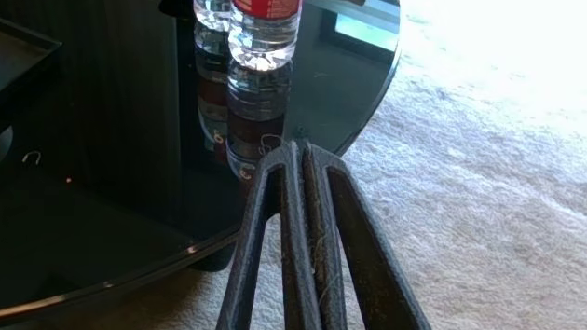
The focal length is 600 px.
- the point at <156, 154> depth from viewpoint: 0.49 m
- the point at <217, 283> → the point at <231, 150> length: 0.48 m
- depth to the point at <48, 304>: 0.39 m
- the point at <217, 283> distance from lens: 0.93 m
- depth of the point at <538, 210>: 1.12 m
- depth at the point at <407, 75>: 1.36 m
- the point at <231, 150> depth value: 0.51 m
